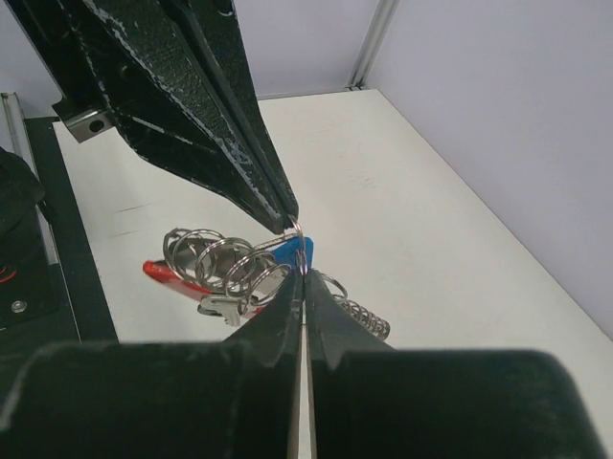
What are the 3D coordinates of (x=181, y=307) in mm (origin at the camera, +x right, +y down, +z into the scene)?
(-158, 92, 467)

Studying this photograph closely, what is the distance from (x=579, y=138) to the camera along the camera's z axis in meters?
0.586

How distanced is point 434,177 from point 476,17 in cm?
29.6

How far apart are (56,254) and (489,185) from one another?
73.9cm

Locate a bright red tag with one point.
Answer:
(165,274)

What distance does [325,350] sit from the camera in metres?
0.072

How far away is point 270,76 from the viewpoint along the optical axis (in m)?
0.823

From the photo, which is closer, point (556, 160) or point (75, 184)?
point (75, 184)

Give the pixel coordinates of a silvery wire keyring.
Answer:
(251, 260)

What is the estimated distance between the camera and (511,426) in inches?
1.16

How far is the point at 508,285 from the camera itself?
2.092 feet

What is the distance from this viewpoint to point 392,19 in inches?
32.55

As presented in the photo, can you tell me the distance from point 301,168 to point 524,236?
0.442 metres

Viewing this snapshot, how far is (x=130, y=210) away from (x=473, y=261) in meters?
0.562

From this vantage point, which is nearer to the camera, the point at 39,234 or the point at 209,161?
the point at 209,161

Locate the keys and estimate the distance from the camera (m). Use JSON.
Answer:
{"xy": [223, 304], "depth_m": 0.140}

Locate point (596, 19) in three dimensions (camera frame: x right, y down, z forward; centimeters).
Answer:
(41.4, -30.8, 53.3)

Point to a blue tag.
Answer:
[286, 251]

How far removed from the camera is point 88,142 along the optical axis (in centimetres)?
58.7

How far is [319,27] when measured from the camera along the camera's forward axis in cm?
78.6

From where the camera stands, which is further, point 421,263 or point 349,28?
point 349,28
